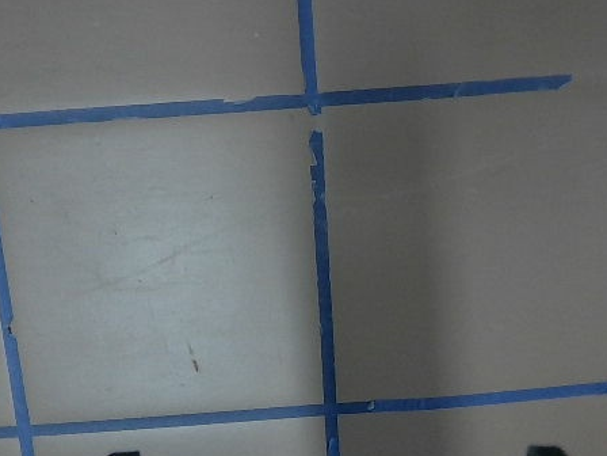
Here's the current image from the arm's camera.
**Question:** What's the camera's distance to point x=386, y=225? Tell me briefly.
**Answer:** The depth is 46.9 cm.

**Question:** What depth would a depth sensor at the camera report for point x=73, y=224? Tell me briefly.
**Answer:** Roughly 45.6 cm.

**Question:** Give the depth of point x=258, y=3 relative to the camera. Tell me briefly.
**Answer:** 43.5 cm.

